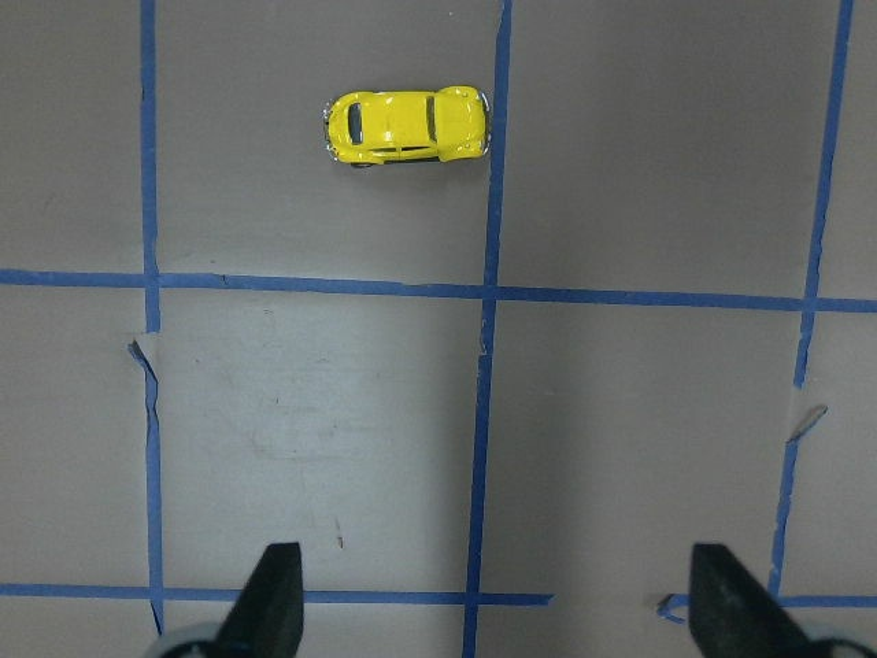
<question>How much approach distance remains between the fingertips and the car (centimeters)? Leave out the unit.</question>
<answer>27.2</answer>
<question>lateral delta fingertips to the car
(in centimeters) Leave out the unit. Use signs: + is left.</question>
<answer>5.9</answer>
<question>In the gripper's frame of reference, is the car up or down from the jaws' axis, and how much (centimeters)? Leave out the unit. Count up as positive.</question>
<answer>16.3</answer>
